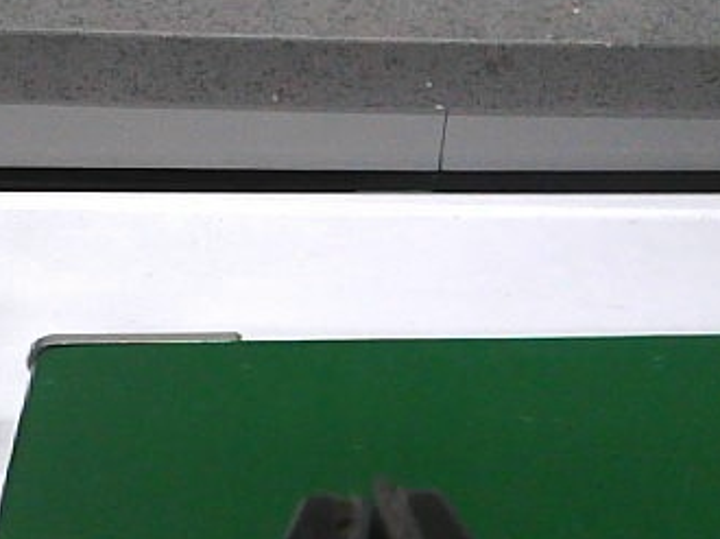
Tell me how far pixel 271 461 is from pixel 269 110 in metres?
0.24

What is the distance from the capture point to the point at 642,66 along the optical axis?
0.54 metres

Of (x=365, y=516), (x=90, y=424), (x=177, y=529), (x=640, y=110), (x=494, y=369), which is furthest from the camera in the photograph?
(x=640, y=110)

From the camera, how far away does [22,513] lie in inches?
13.76

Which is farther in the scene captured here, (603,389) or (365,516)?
(603,389)

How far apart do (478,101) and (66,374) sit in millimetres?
268

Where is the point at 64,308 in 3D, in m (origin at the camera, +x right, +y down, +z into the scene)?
(-0.143, 0.019, 0.517)

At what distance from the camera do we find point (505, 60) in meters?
0.54

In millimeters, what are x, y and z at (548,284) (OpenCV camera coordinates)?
(96, 8, 543)

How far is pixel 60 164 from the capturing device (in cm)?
58.6

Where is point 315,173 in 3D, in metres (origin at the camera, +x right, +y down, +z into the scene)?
(-0.025, -0.053, 0.597)

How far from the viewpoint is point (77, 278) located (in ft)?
1.75

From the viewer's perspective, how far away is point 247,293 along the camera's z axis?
0.53m

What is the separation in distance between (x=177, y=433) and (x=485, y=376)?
0.12 meters

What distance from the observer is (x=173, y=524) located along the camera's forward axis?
348mm

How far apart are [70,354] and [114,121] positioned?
0.20 m

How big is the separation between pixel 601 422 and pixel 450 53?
22.5 cm

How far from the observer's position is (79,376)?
39.3cm

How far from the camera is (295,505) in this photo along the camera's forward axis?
1.159ft

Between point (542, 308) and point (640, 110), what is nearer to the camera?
point (542, 308)

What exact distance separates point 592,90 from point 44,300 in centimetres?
29.5

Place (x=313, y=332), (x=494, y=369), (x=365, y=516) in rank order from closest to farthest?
(x=365, y=516)
(x=494, y=369)
(x=313, y=332)

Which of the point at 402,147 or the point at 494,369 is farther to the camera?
the point at 402,147
